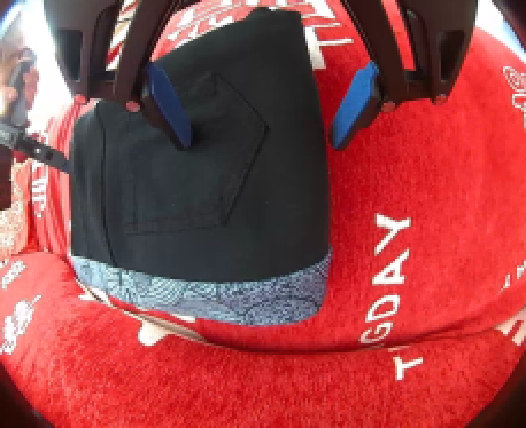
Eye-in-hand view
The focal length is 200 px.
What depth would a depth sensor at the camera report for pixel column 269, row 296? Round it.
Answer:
12 cm
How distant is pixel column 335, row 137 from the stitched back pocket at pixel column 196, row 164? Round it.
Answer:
9 cm
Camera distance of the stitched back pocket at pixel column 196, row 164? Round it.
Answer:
12 cm
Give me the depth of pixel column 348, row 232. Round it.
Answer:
17 cm
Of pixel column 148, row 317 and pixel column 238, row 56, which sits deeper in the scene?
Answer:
pixel column 148, row 317
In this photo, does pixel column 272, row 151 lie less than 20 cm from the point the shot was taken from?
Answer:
yes
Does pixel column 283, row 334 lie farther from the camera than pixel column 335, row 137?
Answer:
yes
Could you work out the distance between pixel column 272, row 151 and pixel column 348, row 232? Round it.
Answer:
11 cm
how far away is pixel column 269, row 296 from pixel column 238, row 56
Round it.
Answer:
16 cm
